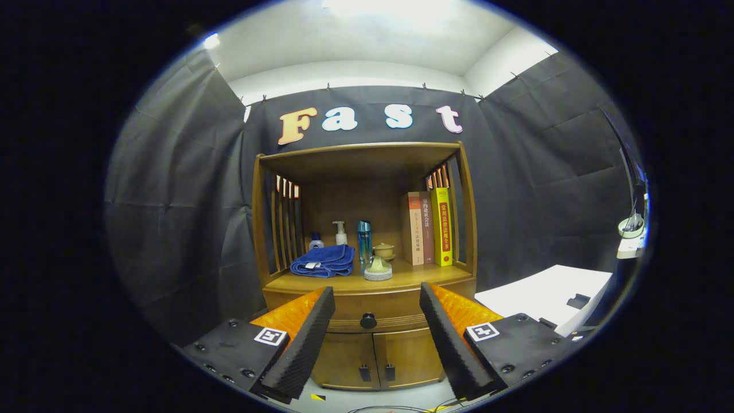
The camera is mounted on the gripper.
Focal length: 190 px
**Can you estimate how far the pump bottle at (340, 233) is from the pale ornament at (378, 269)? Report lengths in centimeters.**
31.8

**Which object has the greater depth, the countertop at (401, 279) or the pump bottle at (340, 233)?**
pump bottle

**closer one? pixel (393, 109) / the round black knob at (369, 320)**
round black knob at (369, 320)

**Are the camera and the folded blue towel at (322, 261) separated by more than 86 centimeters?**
no

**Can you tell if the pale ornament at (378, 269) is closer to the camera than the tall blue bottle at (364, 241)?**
yes

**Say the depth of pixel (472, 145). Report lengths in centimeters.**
116.2

